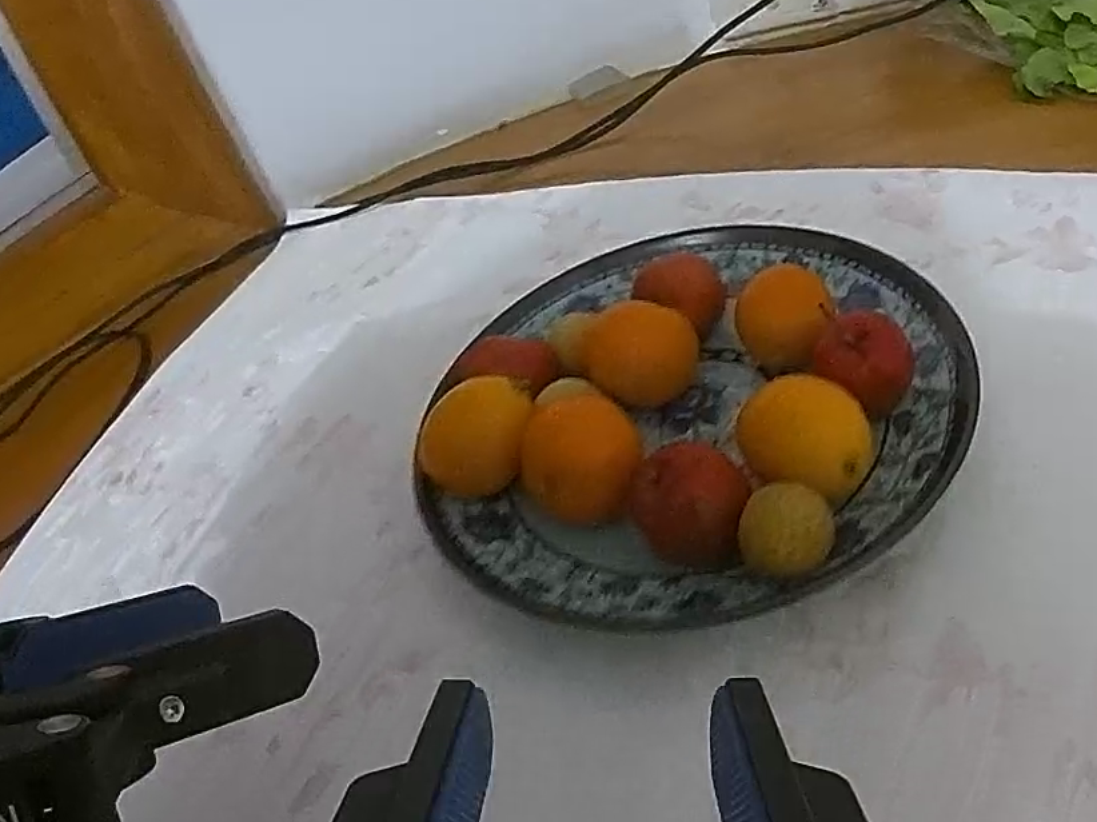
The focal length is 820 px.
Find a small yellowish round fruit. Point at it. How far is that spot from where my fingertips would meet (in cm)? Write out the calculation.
Where the fingertips would meet: at (610, 721), depth ≈ 12.9 cm
Small yellowish round fruit: at (785, 531), depth ≈ 19.1 cm
Forward = object depth - fingertip depth = 19.1 - 12.9 = 6.2 cm
Right of the fingertips ≈ 4.2 cm
Down from the fingertips ≈ -2.8 cm
Total distance = sqrt(forward^2 + right^2 + down^2) = sqrt(6.2^2 + 4.2^2 + (-2.8)^2) = 8.0 cm
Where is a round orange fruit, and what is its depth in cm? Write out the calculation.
Location: (473, 430)
Edge pixels: (459, 497), (486, 376)
Size in pixels = sqrt((486 - 459)^2 + (497 - 376)^2) = 124 px
True size ≈ 3.7 cm
Depth = focal length * true size / size in pixels = 820 * 3.7 / 124 = 24.5 cm
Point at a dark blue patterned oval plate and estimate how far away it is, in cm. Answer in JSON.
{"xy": [570, 574], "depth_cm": 22.5}
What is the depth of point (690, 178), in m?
0.385
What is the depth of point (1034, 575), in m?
0.189
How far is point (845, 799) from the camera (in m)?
0.090
